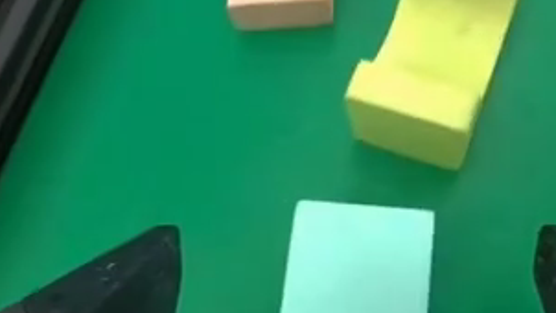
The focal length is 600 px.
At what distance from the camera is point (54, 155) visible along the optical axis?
0.18 metres

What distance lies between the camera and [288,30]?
0.18 meters

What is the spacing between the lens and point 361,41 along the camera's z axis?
0.575 feet

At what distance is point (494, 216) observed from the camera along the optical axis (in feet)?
0.50

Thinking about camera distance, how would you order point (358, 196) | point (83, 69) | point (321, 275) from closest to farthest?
point (321, 275) < point (358, 196) < point (83, 69)

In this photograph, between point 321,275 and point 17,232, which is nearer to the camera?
point 321,275

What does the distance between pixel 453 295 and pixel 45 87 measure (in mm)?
139

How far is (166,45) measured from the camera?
0.19 meters

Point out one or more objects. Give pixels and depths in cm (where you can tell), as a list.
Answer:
- mint green square block [356, 278]
- yellow arch-shaped block [444, 30]: 14.9 cm

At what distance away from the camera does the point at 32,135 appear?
18.9 cm

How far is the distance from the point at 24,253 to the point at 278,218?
2.99 inches

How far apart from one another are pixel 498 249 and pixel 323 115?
0.196 feet

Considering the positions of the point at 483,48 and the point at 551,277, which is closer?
the point at 551,277

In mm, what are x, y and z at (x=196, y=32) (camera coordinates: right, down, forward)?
(-25, -39, 188)

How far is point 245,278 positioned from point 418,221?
51mm

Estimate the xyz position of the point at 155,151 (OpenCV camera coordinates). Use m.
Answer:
(-0.036, -0.001, 0.178)

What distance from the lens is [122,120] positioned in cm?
18.4

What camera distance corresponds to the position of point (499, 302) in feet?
0.48
